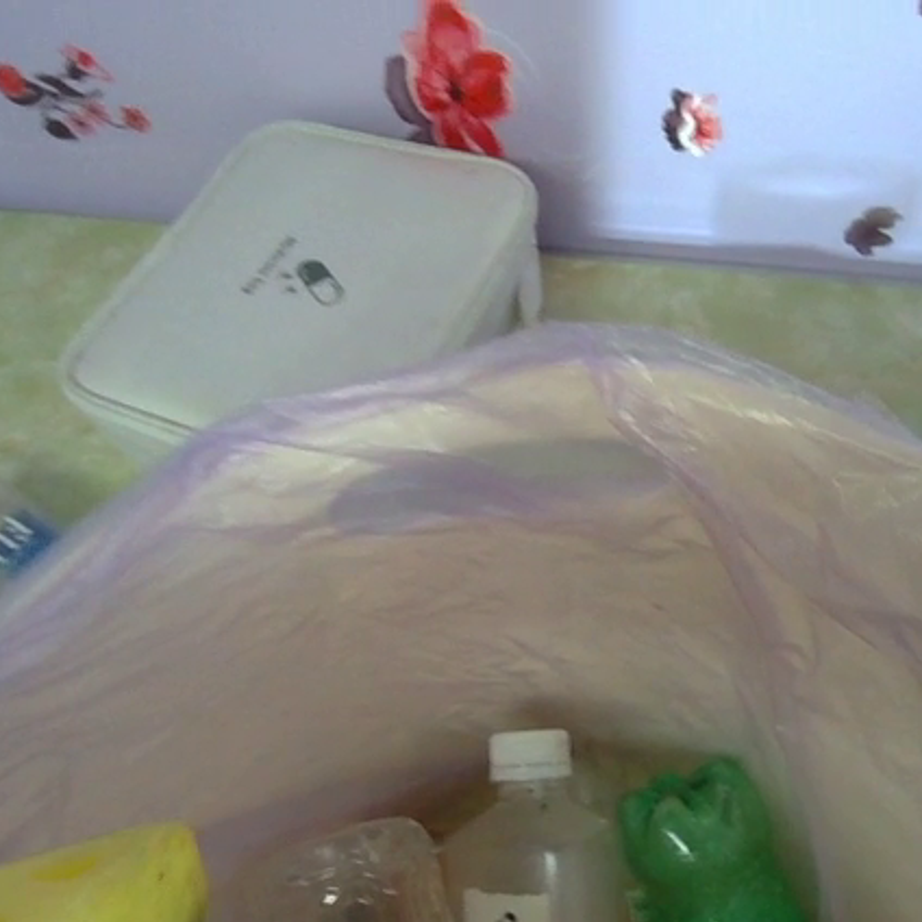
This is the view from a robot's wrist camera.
(1) Rotate this picture by 180°. Which side is the white-capped bottle located at x=531, y=892 on relative to the green bottle located at x=723, y=916, right or left?
Solution: Right
(2) To set a block down between the white-capped bottle located at x=531, y=892 and the green bottle located at x=723, y=916 in the image, which side of the white-capped bottle located at x=531, y=892 should it go on, left or right?
Solution: Right
